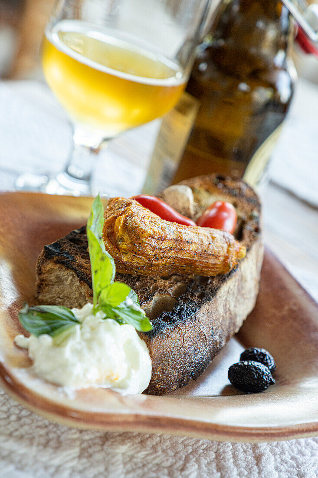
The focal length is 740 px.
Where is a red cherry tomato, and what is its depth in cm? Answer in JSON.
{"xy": [162, 209], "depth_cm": 37.8}
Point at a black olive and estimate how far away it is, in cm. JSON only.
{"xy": [250, 376], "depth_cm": 36.1}
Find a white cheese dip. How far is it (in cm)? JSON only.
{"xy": [91, 355], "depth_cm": 29.2}
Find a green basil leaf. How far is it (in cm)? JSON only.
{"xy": [99, 252], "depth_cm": 30.2}
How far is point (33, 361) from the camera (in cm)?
29.2
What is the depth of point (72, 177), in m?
0.517
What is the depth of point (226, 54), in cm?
51.4
